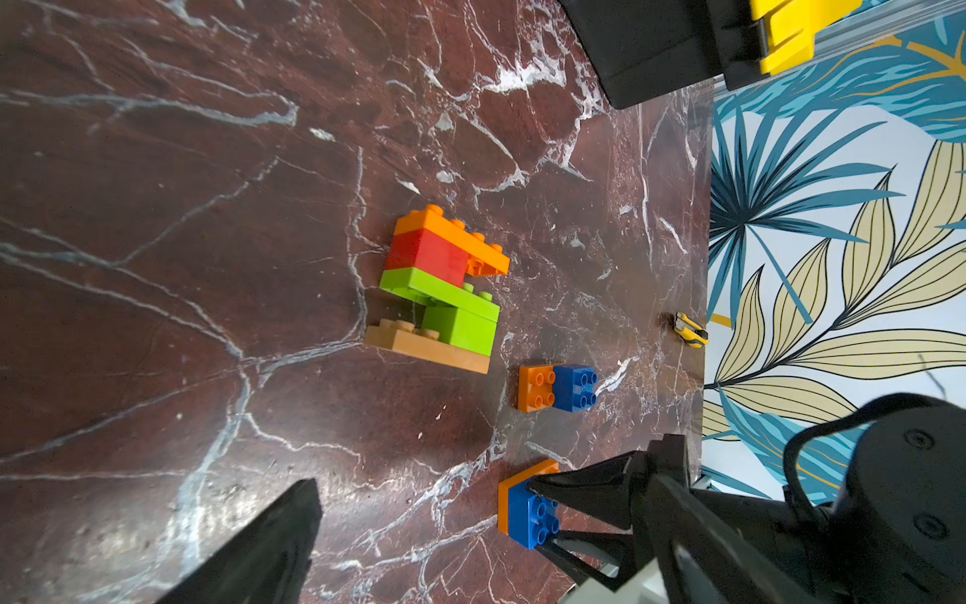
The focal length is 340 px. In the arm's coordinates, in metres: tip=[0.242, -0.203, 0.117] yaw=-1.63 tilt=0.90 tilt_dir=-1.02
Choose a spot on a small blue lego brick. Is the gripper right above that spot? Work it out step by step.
Small blue lego brick: at (575, 397)
Where the gripper would land: (332, 411)
Gap right in the picture ≈ 0.175 m
Gap up in the picture ≈ -0.021 m (measured parallel to the ground, though from here the point appears above the landing spot)
Picture right, in the arm's axes = (cos(yaw), sin(yaw)) = (cos(-1.63), sin(-1.63)) = (-0.059, -0.998)
Picture up, in the arm's axes = (-sin(yaw), cos(yaw)) = (0.998, -0.059)
Move = gap right × picture right + gap up × picture up = 0.175 × (-0.059, -0.998) + (-0.021) × (0.998, -0.059) = (-0.031, -0.173) m
Goal = tip + move = (0.242, -0.203) + (-0.031, -0.173) = (0.211, -0.376) m
Distance to move = √((-0.031)² + (-0.173)²) = 0.176 m
Lined up (within 0.02 m)? 0.176 ≥ 0.02, so no
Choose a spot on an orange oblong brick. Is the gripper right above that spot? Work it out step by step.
Orange oblong brick: at (488, 262)
Where the gripper would land: (332, 411)
Gap right in the picture ≈ 0.076 m
Gap up in the picture ≈ 0.072 m
Picture right, in the arm's axes = (cos(yaw), sin(yaw)) = (cos(-1.63), sin(-1.63)) = (-0.059, -0.998)
Picture up, in the arm's axes = (-sin(yaw), cos(yaw)) = (0.998, -0.059)
Move = gap right × picture right + gap up × picture up = 0.076 × (-0.059, -0.998) + 0.072 × (0.998, -0.059) = (0.067, -0.080) m
Goal = tip + move = (0.242, -0.203) + (0.067, -0.080) = (0.309, -0.283) m
Distance to move = √(0.067² + (-0.080)²) = 0.104 m
Lined up (within 0.02 m)? 0.104 ≥ 0.02, so no
